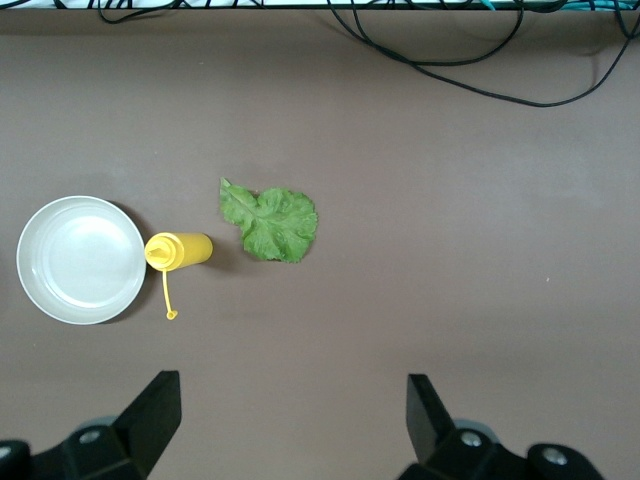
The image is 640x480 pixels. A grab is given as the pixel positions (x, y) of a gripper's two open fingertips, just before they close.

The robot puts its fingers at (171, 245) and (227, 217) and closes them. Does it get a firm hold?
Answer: No

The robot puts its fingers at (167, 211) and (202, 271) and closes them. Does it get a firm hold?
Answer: No

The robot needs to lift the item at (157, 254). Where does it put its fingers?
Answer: [[167, 224], [175, 278]]

